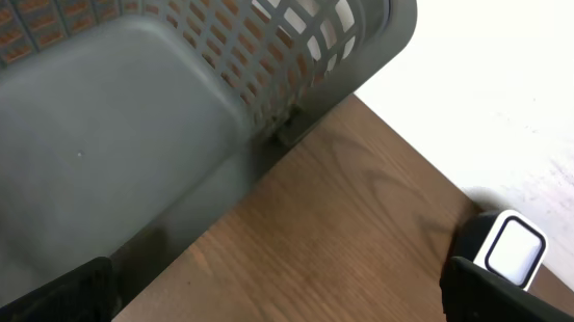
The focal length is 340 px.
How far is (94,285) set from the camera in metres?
0.086

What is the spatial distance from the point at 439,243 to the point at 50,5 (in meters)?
0.571

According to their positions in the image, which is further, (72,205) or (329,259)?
(329,259)

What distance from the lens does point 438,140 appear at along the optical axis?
1.749 feet

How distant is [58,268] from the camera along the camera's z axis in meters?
0.305

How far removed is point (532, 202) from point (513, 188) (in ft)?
0.107

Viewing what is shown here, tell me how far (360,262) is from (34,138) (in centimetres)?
40.9

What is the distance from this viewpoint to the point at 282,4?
296 mm

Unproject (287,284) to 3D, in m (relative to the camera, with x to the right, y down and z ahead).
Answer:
(0.000, 0.152, 0.418)

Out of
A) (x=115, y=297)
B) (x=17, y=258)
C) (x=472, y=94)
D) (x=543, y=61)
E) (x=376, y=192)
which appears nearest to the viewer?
(x=115, y=297)

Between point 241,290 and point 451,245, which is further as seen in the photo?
point 451,245

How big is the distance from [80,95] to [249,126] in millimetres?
188

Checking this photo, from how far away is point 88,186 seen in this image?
1.093 ft

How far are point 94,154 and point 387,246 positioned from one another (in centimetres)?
39.3

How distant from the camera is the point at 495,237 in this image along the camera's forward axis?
1.508ft

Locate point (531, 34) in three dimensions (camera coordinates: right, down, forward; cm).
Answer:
(25.7, -13.3, 35.9)

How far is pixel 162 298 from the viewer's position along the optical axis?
1.193 ft

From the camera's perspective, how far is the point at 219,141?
15.90 inches

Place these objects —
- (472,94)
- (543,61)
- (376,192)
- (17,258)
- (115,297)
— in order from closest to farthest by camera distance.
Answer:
1. (115,297)
2. (17,258)
3. (543,61)
4. (472,94)
5. (376,192)

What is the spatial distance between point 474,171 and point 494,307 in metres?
0.525

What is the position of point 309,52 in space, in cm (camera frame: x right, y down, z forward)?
(2.0, -9.8, 30.4)

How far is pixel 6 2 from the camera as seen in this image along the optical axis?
269 millimetres

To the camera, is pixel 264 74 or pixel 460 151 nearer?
pixel 264 74
